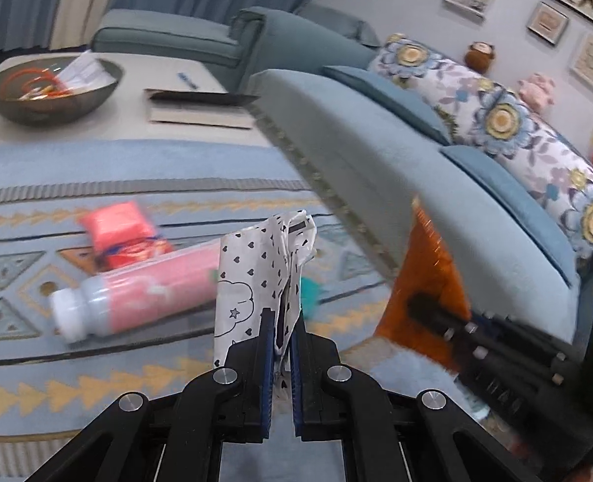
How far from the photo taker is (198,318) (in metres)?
0.246

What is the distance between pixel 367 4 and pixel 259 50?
46.80 inches

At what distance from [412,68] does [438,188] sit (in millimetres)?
846

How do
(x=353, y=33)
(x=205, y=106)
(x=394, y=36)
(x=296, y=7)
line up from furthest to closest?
1. (x=296, y=7)
2. (x=353, y=33)
3. (x=394, y=36)
4. (x=205, y=106)

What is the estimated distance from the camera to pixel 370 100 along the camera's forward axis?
3.787 feet

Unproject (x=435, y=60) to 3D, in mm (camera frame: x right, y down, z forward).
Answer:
(671, -854, 1150)

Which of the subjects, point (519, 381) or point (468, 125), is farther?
point (468, 125)

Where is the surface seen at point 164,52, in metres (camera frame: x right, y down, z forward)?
(-0.573, -0.830, 1.054)

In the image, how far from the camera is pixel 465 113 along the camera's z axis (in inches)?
42.44

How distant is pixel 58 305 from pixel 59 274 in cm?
7.3

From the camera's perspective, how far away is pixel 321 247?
388mm

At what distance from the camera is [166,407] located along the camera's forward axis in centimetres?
6.6

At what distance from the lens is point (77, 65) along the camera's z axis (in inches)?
16.33

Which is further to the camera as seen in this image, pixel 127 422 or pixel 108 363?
pixel 108 363

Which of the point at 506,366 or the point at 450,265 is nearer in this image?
the point at 506,366

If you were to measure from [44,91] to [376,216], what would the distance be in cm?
85.2

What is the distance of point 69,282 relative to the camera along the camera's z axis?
208mm

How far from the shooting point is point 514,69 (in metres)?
1.056

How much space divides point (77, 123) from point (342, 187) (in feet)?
2.386

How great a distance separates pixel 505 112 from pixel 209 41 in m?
1.343

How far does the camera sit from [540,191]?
2.802 ft

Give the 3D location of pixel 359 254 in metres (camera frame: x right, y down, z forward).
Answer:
(0.086, 0.019, 0.410)

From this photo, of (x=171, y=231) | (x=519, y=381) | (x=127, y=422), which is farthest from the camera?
(x=171, y=231)
